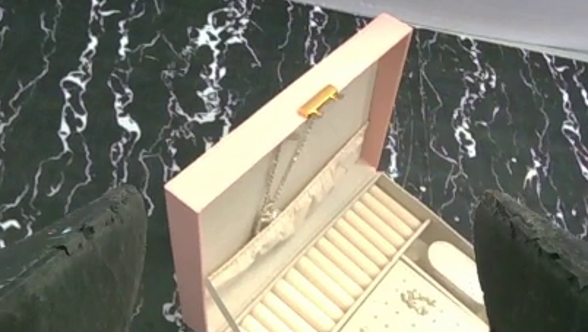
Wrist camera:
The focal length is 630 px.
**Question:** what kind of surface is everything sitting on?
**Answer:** A dark, marble-look surface with white veining.

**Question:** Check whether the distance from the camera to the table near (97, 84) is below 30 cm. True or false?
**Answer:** false

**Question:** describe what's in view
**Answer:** An open pink jewelry box with a cream interior sits between two dark gripper fingers. A necklace hangs inside the lid above a gathered fabric pocket, and the base has padded ring rolls and compartments, one with a small piece of jewelry in it. The surface around it is dark with white veins.

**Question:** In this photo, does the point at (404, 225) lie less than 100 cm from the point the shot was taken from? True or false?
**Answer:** true

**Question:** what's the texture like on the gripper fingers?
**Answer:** They're dark and rough, with cracked, flaking edges.

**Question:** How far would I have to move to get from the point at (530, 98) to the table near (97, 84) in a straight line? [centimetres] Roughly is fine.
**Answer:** 54 cm

